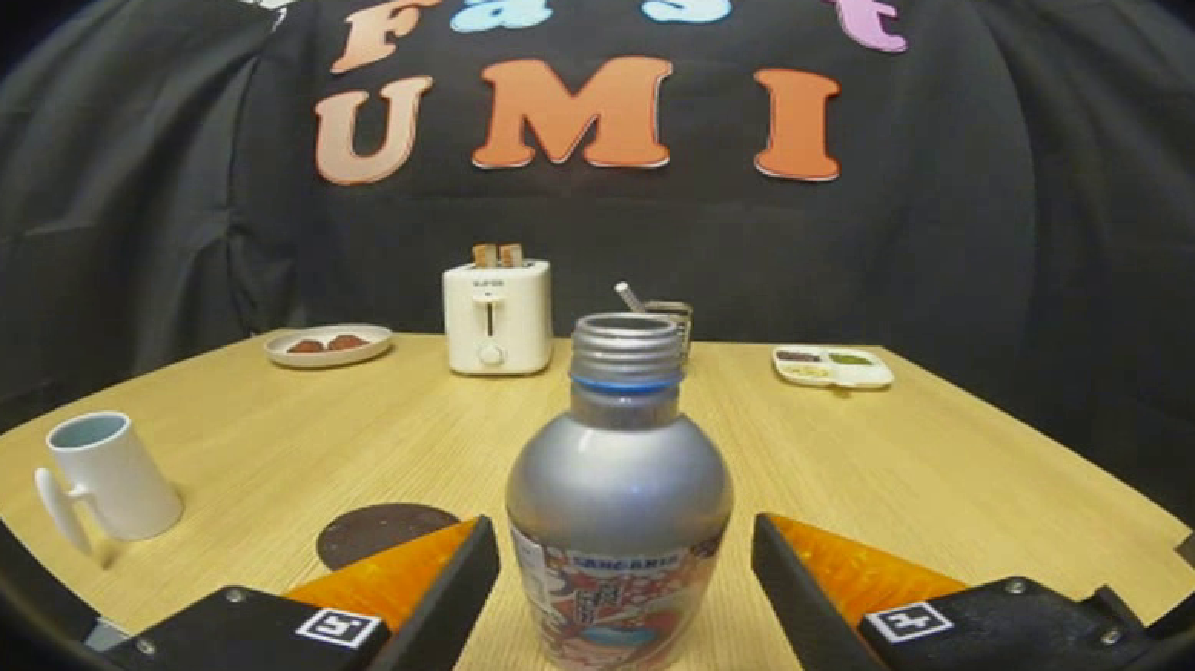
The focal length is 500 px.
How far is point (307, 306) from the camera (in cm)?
102.4
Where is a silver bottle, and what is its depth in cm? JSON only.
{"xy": [618, 518], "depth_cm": 13.3}
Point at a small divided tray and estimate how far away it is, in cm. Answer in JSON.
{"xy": [833, 366], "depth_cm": 69.9}
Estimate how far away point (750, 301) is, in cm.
91.0
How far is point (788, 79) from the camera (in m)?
0.80
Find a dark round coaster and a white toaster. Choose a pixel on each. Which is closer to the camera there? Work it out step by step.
Dark round coaster: at (377, 528), depth ≈ 28.0 cm
White toaster: at (496, 314), depth ≈ 68.1 cm
Comparison: 28.0 < 68.1
Answer: dark round coaster
